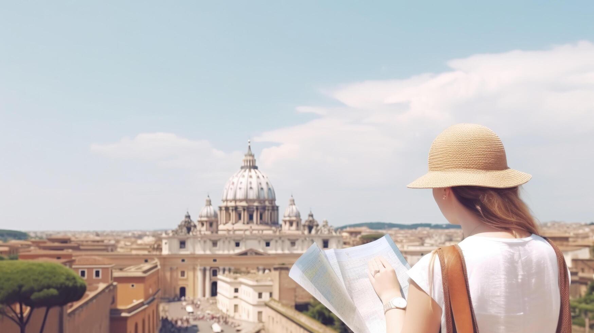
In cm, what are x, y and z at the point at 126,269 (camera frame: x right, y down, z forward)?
(-829, 499, 3027)

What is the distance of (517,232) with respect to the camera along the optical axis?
5.69ft

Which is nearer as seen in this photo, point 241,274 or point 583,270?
point 583,270

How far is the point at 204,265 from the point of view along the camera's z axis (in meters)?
54.6

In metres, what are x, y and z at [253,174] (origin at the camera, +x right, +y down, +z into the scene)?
(-4.61, 0.84, 65.50)

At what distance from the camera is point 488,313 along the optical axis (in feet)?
5.30

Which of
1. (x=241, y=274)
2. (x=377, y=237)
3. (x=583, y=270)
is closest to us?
(x=583, y=270)

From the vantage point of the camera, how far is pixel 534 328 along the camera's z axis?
5.52 feet

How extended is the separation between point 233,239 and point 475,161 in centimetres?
5569

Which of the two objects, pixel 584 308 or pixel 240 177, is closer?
pixel 584 308

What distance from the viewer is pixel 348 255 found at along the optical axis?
2.40 m

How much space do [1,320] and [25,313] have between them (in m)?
1.16

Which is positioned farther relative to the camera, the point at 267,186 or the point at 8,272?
the point at 267,186

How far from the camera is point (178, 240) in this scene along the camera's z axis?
55.8 meters

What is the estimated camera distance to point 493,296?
162 cm

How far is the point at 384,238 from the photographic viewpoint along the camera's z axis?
248 cm

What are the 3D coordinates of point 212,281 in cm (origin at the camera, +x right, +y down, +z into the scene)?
(-744, 1008, 5459)

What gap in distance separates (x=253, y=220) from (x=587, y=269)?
36.3 meters

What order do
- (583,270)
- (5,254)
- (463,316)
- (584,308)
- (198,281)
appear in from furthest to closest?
(198,281)
(5,254)
(583,270)
(584,308)
(463,316)

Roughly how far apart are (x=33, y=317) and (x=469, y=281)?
612 inches

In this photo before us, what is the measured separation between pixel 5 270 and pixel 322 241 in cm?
4630

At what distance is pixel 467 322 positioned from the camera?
158cm

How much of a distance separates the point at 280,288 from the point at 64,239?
749 inches
